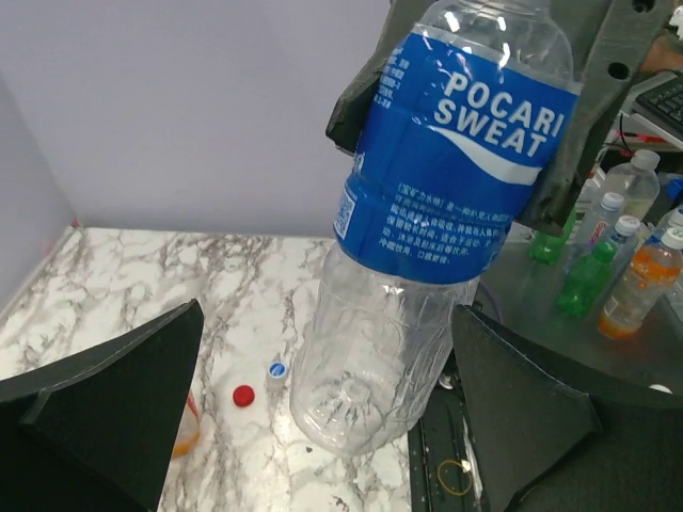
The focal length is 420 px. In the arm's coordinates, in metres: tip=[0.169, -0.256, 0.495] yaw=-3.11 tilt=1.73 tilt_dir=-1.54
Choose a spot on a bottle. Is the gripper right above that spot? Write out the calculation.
Bottle: pixel (449, 162)
Going straight down, the gripper lands at: (330, 396)
Offset right in the image ~ 0.037 m
Offset up in the image ~ 0.007 m
Image right, in the arm's axes = (cos(yaw), sin(yaw)) = (cos(-3.11), sin(-3.11)) = (-1.000, -0.032)
Image up, in the arm's axes = (-sin(yaw), cos(yaw)) = (0.032, -1.000)
Move = offset right * image right + offset up * image up = 0.037 * (-1.000, -0.032) + 0.007 * (0.032, -1.000) = (-0.037, -0.008) m
Target = tip + move = (0.169, -0.256) + (-0.037, -0.008) = (0.132, -0.264) m
Length of the move = sqrt((-0.037)**2 + (-0.008)**2) = 0.038 m
Lined up (within 0.02 m)? 0.038 >= 0.02, so no
